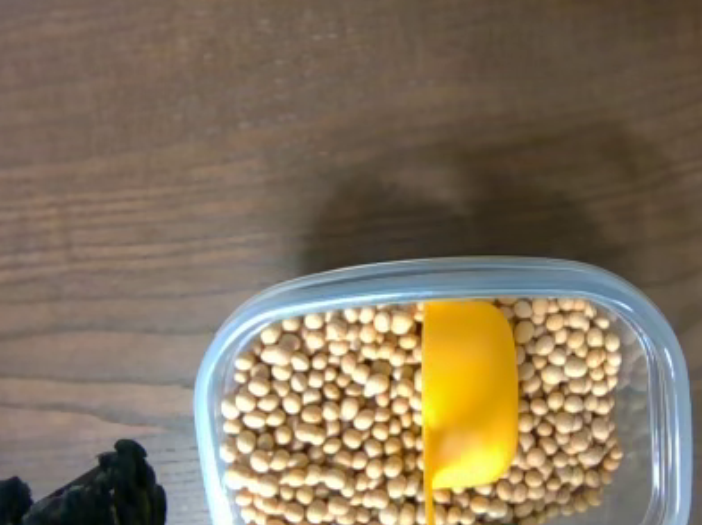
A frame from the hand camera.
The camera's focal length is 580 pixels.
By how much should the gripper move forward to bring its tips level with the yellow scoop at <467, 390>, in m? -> Approx. 0.089 m
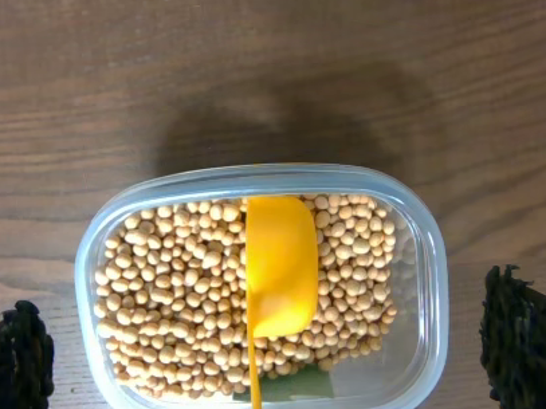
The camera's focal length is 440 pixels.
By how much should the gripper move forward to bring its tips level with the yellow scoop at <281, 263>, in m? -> Approx. 0.089 m
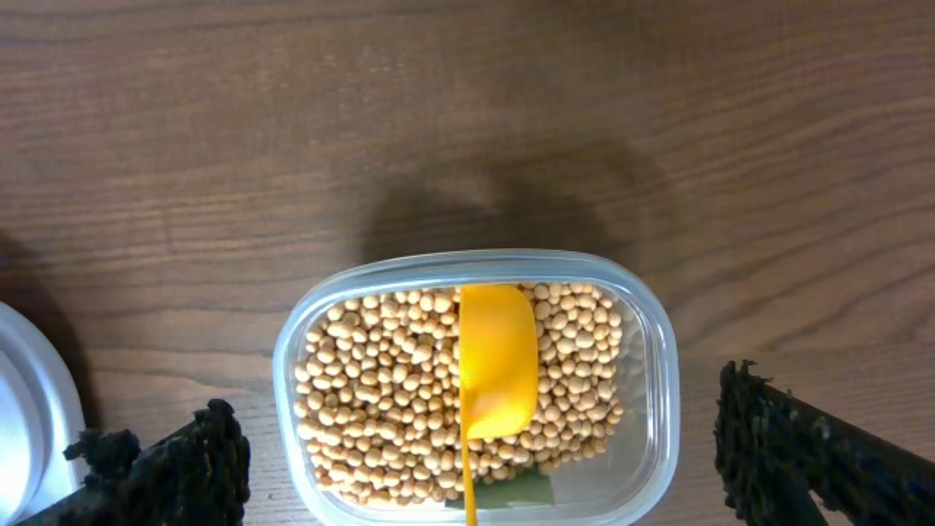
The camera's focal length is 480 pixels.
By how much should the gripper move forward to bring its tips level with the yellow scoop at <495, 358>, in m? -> Approx. 0.089 m
